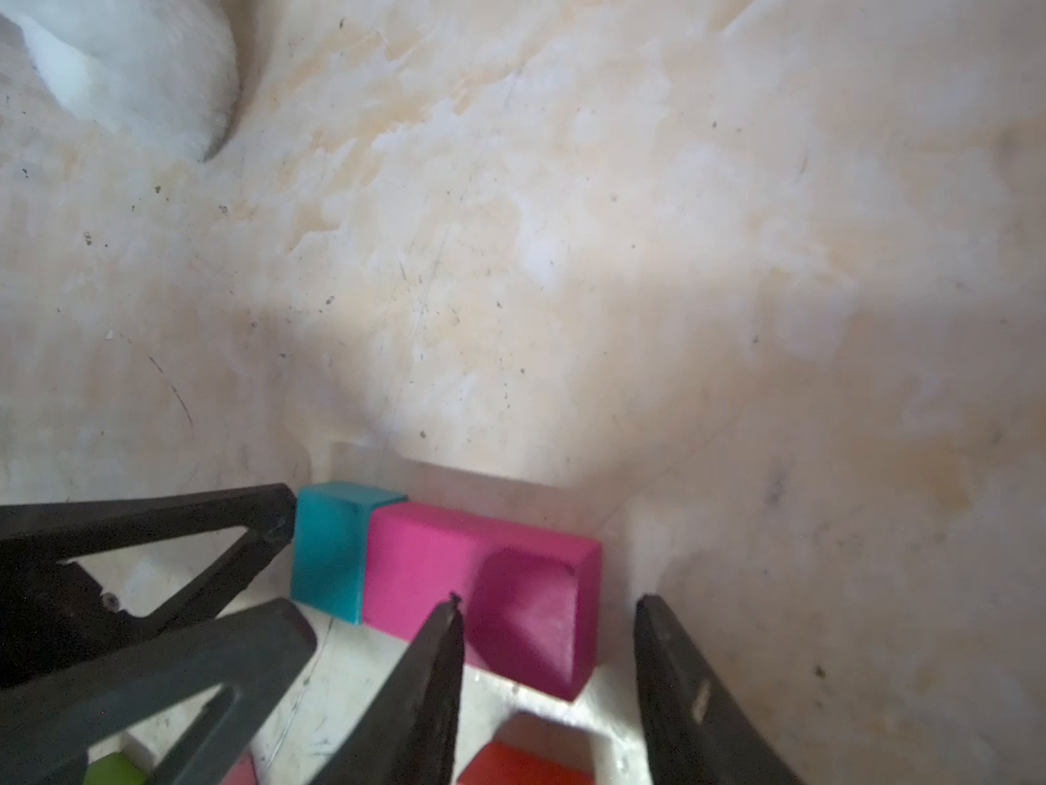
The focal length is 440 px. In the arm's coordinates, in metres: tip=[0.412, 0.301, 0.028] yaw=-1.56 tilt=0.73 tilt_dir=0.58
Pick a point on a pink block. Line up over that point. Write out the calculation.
Pink block: at (523, 574)
Where the gripper would land: (544, 639)
Offset right in the image ≈ -0.003 m
Offset up in the image ≈ 0.013 m
Image right, in the arm's axes = (cos(yaw), sin(yaw)) = (cos(-1.56), sin(-1.56)) = (0.011, -1.000)
Image up, in the arm's axes = (-sin(yaw), cos(yaw)) = (1.000, 0.011)
Move = offset right × image right + offset up × image up = -0.003 × (0.011, -1.000) + 0.013 × (1.000, 0.011) = (0.013, 0.003) m
Goal = tip + move = (0.412, 0.301) + (0.013, 0.003) = (0.425, 0.304) m
Length of the move = √(0.013² + 0.003²) = 0.013 m
Lined up before moving (within 0.02 m)? 0.013 < 0.02, so yes
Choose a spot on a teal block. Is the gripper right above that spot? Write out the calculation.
Teal block: at (337, 508)
Where the gripper would land: (544, 639)
Offset right in the image ≈ -0.062 m
Offset up in the image ≈ 0.023 m
Image right, in the arm's axes = (cos(yaw), sin(yaw)) = (cos(-1.56), sin(-1.56)) = (0.011, -1.000)
Image up, in the arm's axes = (-sin(yaw), cos(yaw)) = (1.000, 0.011)
Move = offset right × image right + offset up × image up = -0.062 × (0.011, -1.000) + 0.023 × (1.000, 0.011) = (0.022, 0.062) m
Goal = tip + move = (0.412, 0.301) + (0.022, 0.062) = (0.434, 0.363) m
Length of the move = √(0.022² + 0.062²) = 0.066 m
Lined up (within 0.02 m)? 0.066 ≥ 0.02, so no
